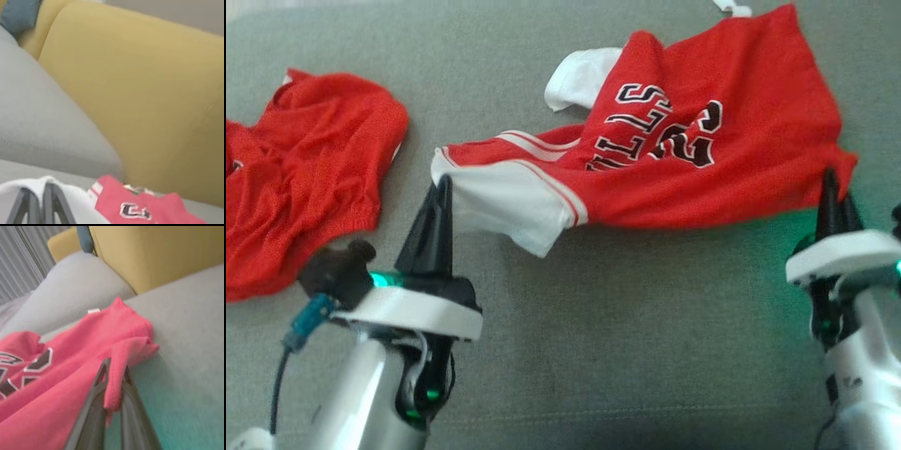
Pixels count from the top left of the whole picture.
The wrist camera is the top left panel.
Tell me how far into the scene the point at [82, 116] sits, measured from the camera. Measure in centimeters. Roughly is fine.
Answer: 91 cm from the camera.
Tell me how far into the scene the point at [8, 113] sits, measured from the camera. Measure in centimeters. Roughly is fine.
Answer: 63 cm from the camera.
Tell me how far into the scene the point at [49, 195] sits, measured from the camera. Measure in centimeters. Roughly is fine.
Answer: 10 cm from the camera.
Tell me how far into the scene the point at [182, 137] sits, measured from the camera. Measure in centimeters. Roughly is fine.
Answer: 73 cm from the camera.
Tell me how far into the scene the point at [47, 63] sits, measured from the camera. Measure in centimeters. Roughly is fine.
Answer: 149 cm from the camera.
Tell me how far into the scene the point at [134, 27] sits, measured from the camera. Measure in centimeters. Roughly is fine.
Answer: 104 cm from the camera.
